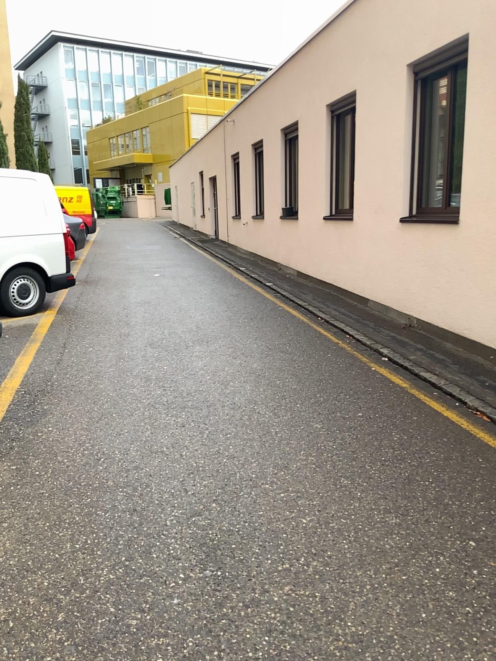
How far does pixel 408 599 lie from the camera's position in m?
2.16

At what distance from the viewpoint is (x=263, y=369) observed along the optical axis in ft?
16.3

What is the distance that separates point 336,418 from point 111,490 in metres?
1.70

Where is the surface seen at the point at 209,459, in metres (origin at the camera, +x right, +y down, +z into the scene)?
(-0.23, 0.82, 3.29)

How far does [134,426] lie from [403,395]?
2.13 metres

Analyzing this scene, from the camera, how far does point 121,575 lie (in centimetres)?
227

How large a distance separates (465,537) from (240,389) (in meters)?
2.23

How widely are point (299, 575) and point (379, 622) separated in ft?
1.21

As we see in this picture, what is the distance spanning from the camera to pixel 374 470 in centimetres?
318

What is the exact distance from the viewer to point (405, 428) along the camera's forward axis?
377 cm

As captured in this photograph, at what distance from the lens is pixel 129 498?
2.85 metres

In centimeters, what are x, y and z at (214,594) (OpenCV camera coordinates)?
(-13, 107, 217)

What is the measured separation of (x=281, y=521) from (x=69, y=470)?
127 cm

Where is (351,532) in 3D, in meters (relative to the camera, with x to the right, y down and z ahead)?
(0.49, 0.98, 2.58)

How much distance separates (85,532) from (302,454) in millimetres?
1370

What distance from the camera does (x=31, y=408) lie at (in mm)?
4023

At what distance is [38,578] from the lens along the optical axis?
2.25 m

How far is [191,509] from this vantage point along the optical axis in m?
2.77
